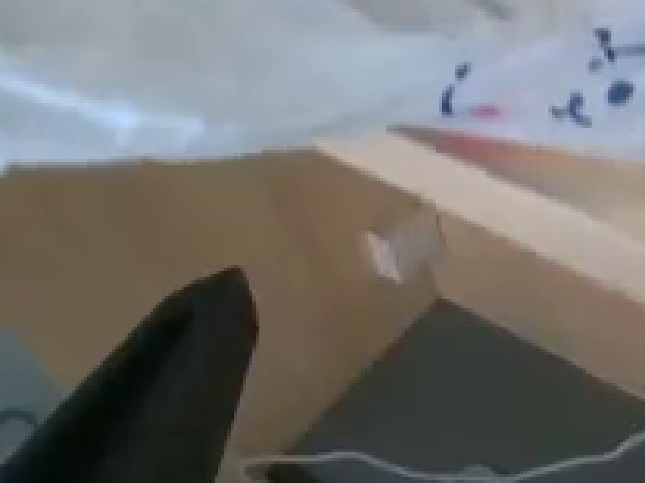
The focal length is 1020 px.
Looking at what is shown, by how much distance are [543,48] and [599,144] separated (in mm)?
47

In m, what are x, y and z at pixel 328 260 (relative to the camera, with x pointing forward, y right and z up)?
(1.279, 0.012, -0.024)

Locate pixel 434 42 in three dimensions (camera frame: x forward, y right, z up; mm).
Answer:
(261, 28, 49)

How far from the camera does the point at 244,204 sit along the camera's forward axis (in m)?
1.155

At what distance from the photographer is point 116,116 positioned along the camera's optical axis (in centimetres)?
21.8

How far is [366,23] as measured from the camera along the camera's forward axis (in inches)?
10.76

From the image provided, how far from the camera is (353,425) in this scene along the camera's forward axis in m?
1.342

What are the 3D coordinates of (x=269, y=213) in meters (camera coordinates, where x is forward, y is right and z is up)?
(1.185, -0.052, 0.029)

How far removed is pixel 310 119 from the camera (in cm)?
22.1

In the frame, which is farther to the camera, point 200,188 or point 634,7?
point 200,188

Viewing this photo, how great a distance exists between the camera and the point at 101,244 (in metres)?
1.059

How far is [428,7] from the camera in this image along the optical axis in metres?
0.274

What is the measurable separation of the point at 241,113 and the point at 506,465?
107.2cm

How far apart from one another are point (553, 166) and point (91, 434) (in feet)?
0.500

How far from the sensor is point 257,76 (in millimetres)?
239

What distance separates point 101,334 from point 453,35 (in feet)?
2.883

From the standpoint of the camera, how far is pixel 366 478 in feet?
4.231

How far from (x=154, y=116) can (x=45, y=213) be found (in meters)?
0.822

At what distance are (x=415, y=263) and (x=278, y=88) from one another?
3.721 feet

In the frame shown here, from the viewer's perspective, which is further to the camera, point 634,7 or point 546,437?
point 546,437
